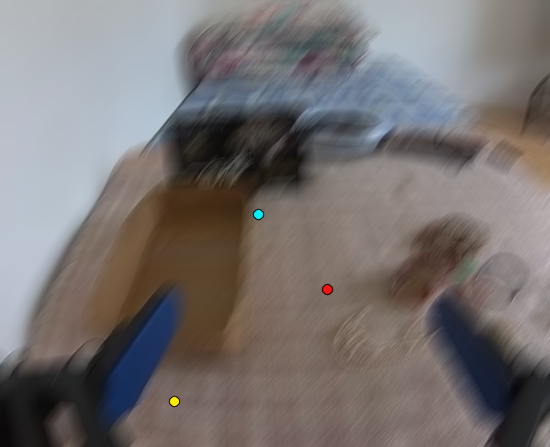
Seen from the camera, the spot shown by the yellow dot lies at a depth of 27.2 centimeters.
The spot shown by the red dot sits 37.1 centimeters from the camera.
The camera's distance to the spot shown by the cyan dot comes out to 49.5 centimeters.
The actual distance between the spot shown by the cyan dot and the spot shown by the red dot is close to 18.2 centimeters.
